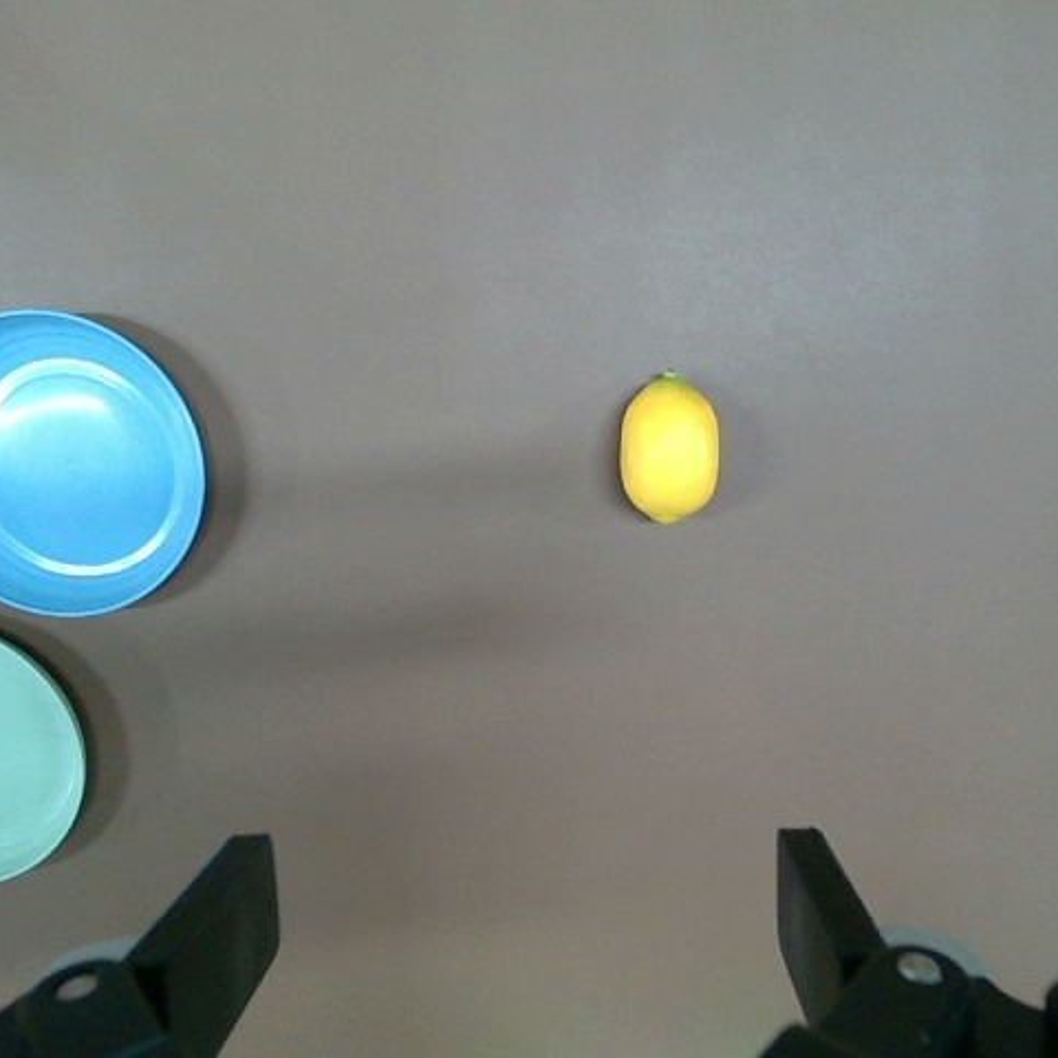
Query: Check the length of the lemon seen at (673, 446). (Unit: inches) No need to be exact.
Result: The overall length of the lemon seen at (673, 446) works out to 4 inches.
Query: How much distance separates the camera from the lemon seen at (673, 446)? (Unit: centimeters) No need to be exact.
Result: The z-distance from the camera to the lemon seen at (673, 446) is 50 centimeters.
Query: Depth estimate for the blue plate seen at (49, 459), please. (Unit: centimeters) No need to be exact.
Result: The z-distance from the camera to the blue plate seen at (49, 459) is 55 centimeters.
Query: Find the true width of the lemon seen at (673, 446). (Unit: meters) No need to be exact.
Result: Side to side, the width of the lemon seen at (673, 446) is about 0.06 meters.
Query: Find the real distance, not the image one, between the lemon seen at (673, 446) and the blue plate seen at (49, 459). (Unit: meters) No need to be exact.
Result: The direct distance between the lemon seen at (673, 446) and the blue plate seen at (49, 459) works out to 0.41 meters.
